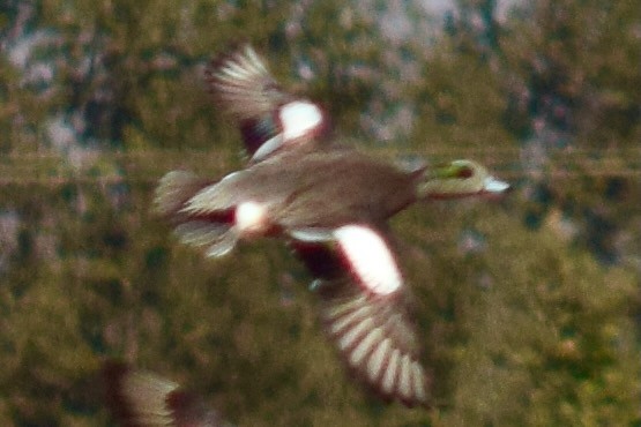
I'd like the distance from the camera to the duck at (318, 218).
a: 1.74 metres b: 1.07 metres c: 2.84 metres
c
